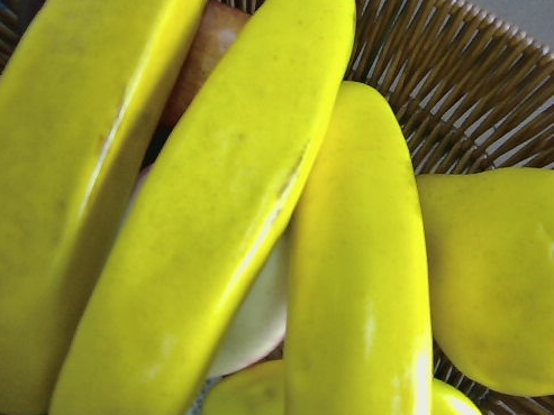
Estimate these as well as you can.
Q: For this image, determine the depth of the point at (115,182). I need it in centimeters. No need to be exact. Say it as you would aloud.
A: fourteen centimetres
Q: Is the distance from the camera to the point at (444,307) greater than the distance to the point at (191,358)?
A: yep
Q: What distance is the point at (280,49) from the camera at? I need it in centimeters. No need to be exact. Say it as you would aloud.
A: fourteen centimetres
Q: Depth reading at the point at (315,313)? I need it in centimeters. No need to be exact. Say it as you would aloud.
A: twelve centimetres
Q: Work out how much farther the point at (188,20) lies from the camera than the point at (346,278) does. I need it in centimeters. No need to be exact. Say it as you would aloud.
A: three centimetres
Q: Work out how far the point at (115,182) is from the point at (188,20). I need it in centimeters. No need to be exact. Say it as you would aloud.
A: five centimetres
